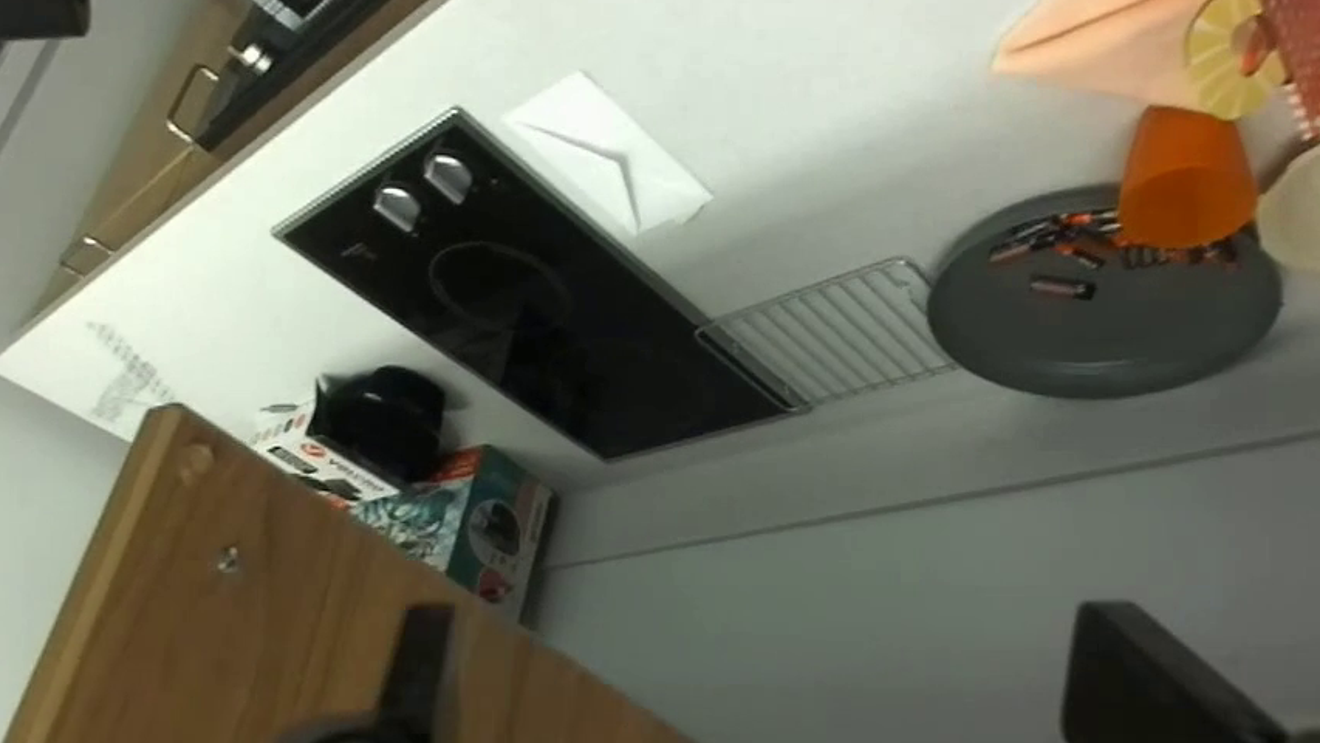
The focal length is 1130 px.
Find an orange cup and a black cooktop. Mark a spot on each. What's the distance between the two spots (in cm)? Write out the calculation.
Orange cup: at (1186, 183), depth ≈ 72.8 cm
Black cooktop: at (443, 232), depth ≈ 107.6 cm
Offset across the image ≈ 50.6 cm
Depth offset = 107.6 - 72.8 = 34.8 cm
Straight-line distance = sqrt(offset across the image^2 + depth offset^2) = sqrt(50.6^2 + 34.8^2) = 61.4 cm
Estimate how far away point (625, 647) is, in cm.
133.1
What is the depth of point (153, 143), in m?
1.607
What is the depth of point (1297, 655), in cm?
82.6
